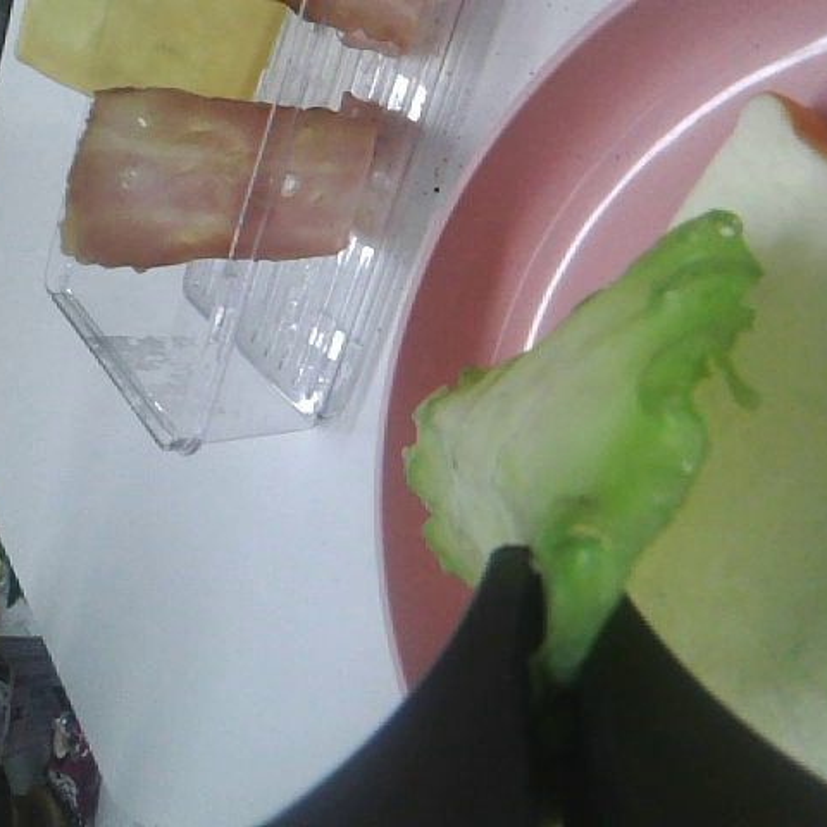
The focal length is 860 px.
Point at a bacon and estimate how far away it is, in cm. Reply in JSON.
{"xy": [159, 188], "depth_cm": 21.0}
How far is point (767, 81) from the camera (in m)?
0.173
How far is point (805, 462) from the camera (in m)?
0.140
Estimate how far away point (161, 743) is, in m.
0.357
